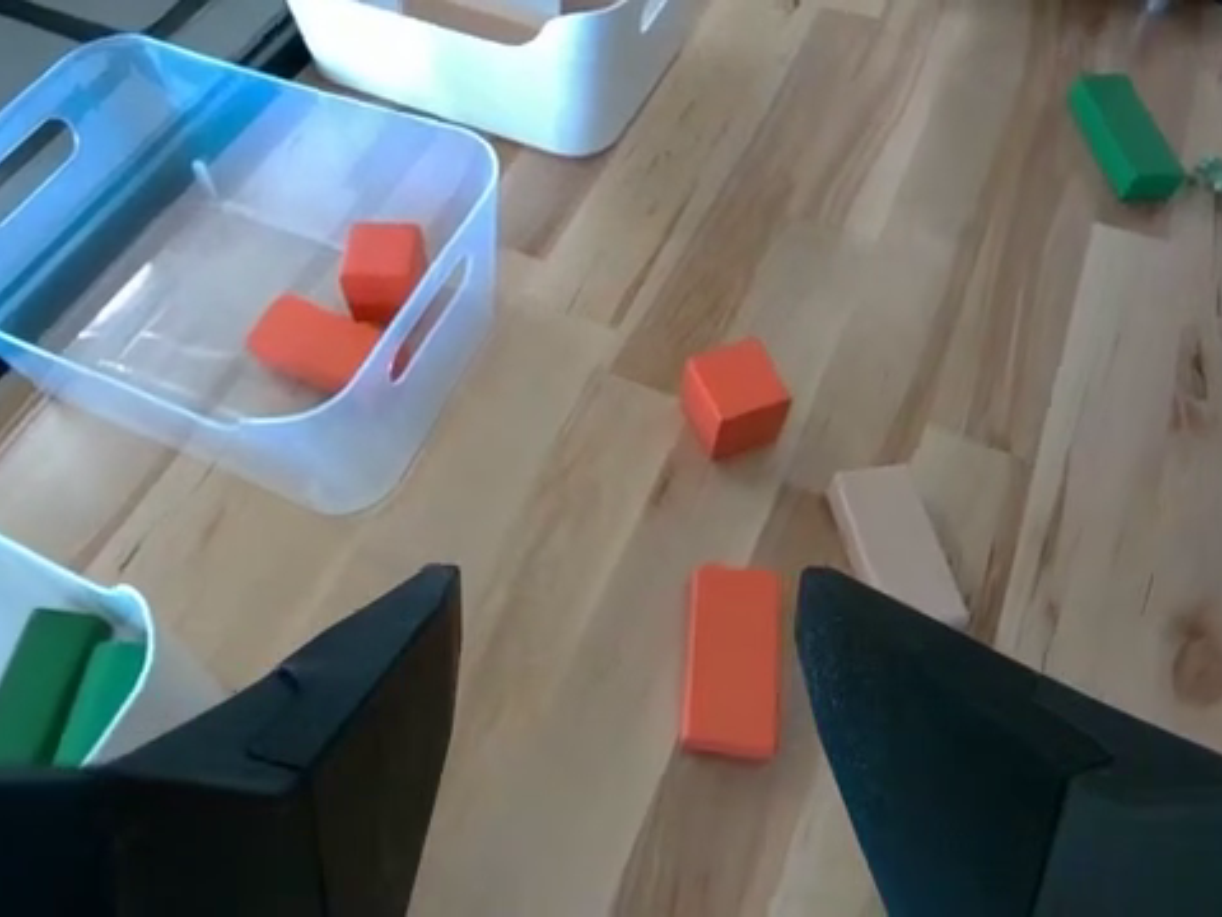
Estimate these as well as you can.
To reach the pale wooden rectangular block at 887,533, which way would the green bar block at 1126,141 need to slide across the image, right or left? left
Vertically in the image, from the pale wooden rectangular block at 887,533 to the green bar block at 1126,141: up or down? up
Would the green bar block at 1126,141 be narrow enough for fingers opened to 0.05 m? yes
